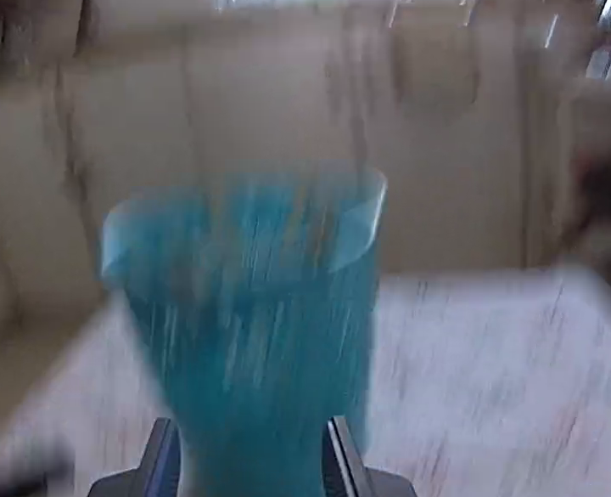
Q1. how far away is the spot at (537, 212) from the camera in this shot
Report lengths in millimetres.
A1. It's 1075 millimetres away.

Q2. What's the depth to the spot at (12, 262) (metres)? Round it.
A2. The spot at (12, 262) sits about 1.44 metres away.

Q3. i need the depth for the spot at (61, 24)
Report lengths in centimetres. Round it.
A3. That's 157 centimetres.

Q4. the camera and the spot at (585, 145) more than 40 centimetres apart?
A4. Yes

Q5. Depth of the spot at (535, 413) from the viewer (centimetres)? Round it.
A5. Roughly 33 centimetres.

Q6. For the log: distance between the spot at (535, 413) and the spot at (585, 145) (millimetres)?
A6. Close to 846 millimetres.

